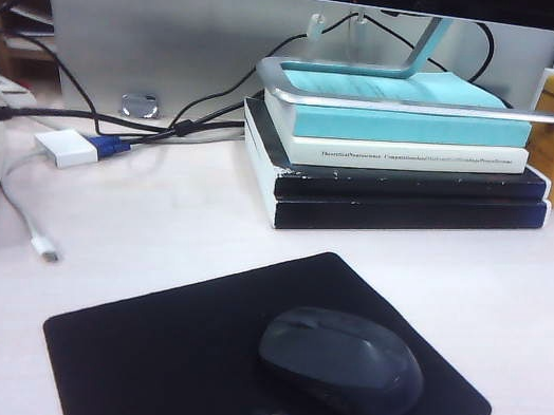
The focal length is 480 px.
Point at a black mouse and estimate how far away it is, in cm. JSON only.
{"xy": [336, 355], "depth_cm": 26.5}
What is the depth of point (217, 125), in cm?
61.0
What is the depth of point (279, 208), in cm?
42.2
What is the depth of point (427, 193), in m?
0.47
